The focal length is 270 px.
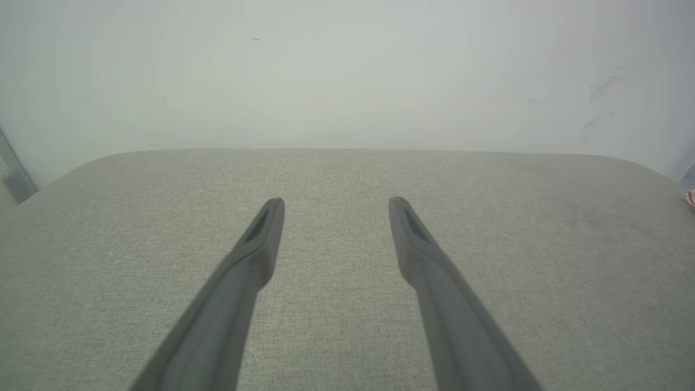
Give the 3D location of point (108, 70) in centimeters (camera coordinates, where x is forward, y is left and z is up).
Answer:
(52.5, 48.3, 23.3)

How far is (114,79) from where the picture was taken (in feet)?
1.75

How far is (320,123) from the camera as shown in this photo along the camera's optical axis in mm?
617

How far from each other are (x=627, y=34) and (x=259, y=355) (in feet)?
3.02

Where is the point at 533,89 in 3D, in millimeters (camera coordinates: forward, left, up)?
(617, -442, 226)

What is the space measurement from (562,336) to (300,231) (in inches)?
9.43

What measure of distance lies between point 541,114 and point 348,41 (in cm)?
50.9

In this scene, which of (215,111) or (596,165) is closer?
(596,165)

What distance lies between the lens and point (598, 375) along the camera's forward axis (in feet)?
0.58

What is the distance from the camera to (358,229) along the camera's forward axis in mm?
280

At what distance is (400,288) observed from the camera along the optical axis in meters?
0.22

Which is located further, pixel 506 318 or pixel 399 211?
pixel 506 318

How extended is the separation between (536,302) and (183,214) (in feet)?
1.16

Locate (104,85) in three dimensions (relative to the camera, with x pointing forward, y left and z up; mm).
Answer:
(539, 505, 209)

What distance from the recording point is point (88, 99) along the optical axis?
0.55 metres

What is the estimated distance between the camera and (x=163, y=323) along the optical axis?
0.19m

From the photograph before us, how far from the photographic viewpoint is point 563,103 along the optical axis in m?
0.64

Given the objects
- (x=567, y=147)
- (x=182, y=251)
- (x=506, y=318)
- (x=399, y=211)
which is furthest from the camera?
(x=567, y=147)

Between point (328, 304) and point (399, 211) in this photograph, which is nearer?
point (399, 211)

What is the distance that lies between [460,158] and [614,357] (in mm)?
315

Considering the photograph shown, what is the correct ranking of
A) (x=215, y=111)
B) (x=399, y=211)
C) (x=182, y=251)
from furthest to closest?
1. (x=215, y=111)
2. (x=182, y=251)
3. (x=399, y=211)

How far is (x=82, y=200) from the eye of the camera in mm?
314

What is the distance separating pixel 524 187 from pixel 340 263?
0.30m
